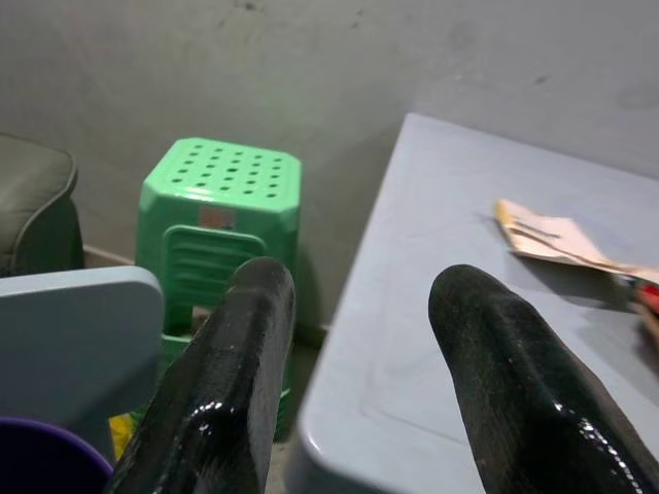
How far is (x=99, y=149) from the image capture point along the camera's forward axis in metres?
1.009

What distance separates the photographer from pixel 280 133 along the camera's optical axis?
90.4 cm

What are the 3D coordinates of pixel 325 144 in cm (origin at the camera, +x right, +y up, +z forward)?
(-1.7, 22.2, 89.9)

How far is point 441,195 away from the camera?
483mm

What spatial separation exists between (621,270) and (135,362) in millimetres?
486

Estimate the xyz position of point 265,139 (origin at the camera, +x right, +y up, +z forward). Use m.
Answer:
(-0.150, 0.238, 0.916)

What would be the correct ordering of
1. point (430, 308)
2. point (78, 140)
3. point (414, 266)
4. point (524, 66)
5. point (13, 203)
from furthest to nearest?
point (78, 140) → point (524, 66) → point (13, 203) → point (414, 266) → point (430, 308)

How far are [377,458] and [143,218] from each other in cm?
60.5

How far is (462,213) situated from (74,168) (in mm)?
654

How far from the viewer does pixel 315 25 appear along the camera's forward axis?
808 millimetres

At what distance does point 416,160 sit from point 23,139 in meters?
0.680

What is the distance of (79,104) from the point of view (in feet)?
3.139

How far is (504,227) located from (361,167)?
0.512 m

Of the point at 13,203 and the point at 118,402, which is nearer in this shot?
the point at 118,402

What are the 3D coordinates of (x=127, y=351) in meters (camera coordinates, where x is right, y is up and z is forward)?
(-0.217, -0.109, 0.438)

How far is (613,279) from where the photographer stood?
1.255ft

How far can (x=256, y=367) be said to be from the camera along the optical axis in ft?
0.202

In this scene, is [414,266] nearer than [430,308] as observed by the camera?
No

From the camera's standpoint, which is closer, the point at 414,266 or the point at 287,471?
the point at 287,471

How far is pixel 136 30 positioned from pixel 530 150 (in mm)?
840

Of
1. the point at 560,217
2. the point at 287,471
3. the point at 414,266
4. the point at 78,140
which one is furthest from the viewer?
the point at 78,140

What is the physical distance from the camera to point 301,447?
0.188 meters

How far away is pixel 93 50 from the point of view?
88.7cm
